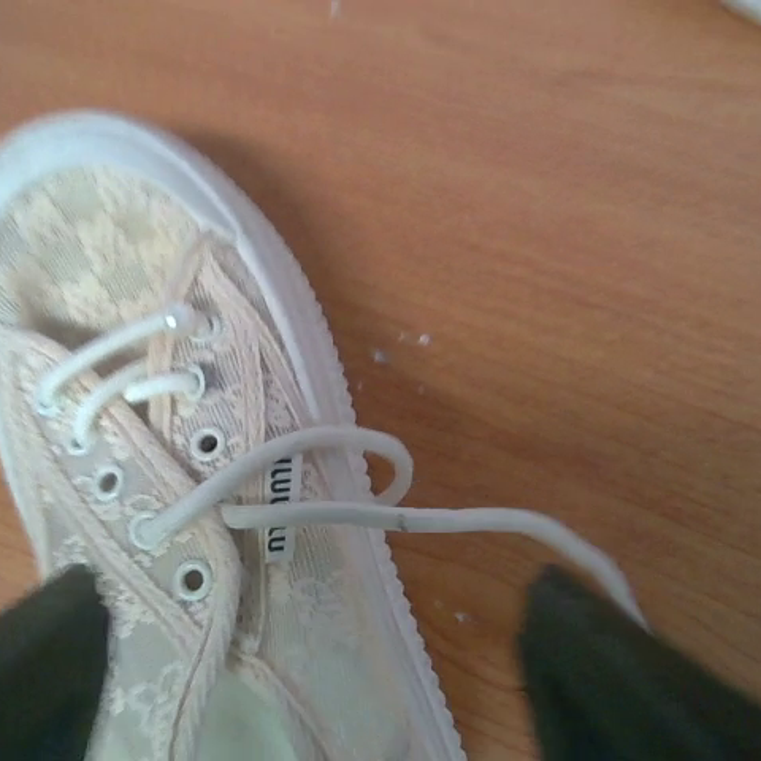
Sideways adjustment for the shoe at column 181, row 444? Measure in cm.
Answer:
3.2 centimeters left
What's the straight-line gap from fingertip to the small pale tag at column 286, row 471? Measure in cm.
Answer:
around 5.0 centimeters
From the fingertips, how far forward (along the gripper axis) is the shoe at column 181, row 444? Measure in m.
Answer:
around 0.055 meters
